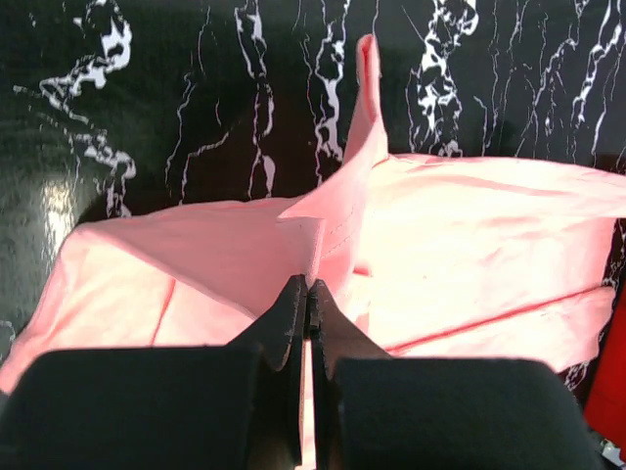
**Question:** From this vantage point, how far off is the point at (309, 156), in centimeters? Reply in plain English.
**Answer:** The z-distance from the camera to the point at (309, 156) is 30.3 cm.

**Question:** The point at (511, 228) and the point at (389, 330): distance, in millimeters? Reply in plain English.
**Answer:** The actual distance between the point at (511, 228) and the point at (389, 330) is close to 180 mm.

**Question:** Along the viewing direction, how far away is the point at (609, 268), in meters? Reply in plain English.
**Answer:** In camera coordinates, the point at (609, 268) has a depth of 0.533 m.

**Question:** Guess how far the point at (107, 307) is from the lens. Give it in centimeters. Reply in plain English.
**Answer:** Seen from the camera, the point at (107, 307) lies at a depth of 26.2 cm.

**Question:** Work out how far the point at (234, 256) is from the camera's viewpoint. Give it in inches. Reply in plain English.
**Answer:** The point at (234, 256) is at a depth of 10.3 in.

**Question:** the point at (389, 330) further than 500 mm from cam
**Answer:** no

